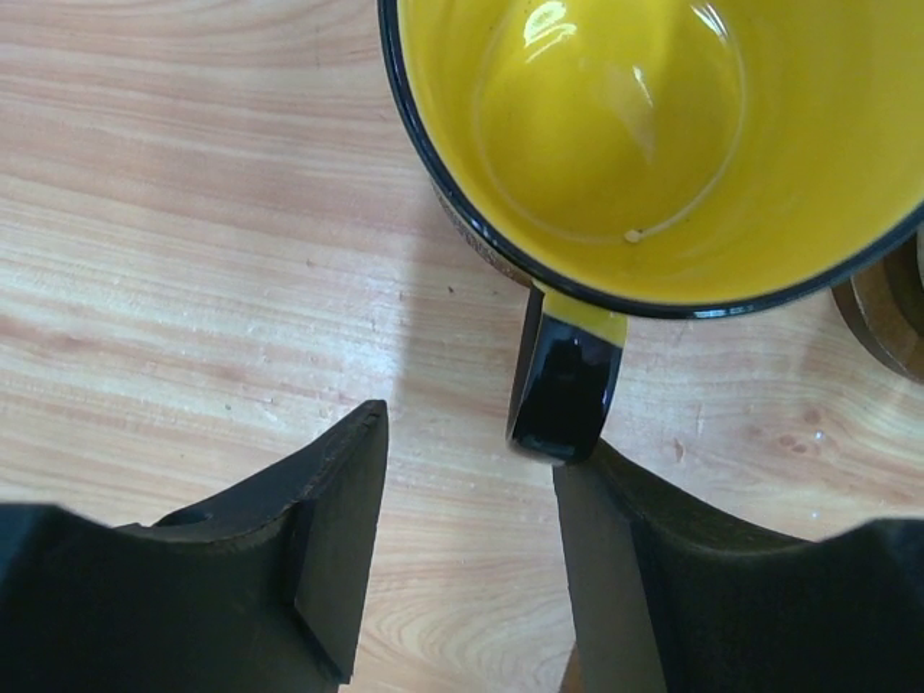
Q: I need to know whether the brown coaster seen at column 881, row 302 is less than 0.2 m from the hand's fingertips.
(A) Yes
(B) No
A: (A)
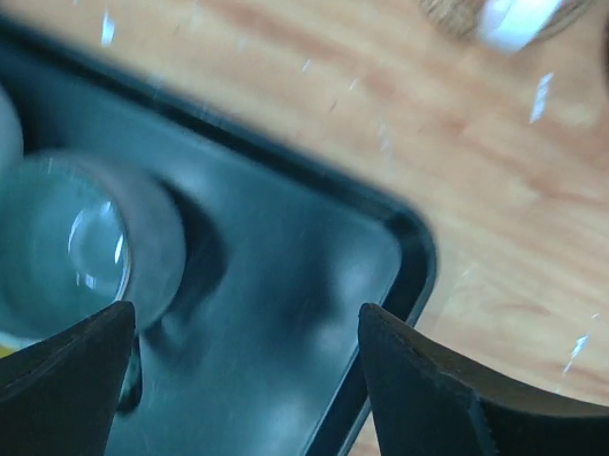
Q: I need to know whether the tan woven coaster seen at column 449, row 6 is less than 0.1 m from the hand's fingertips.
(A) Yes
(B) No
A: (B)
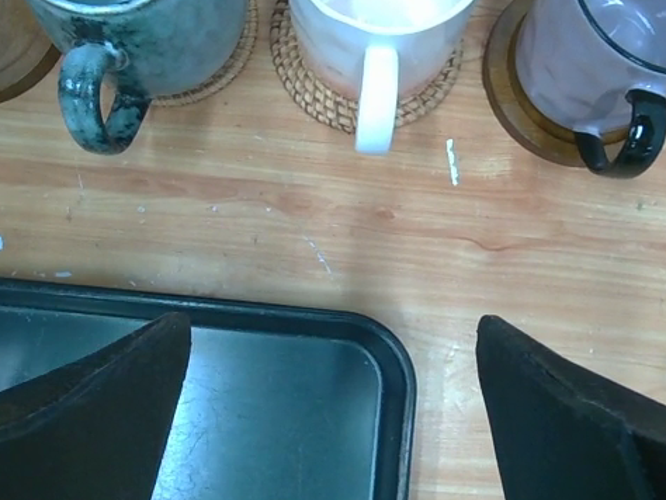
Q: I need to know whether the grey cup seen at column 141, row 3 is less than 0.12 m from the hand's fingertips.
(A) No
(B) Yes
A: (A)
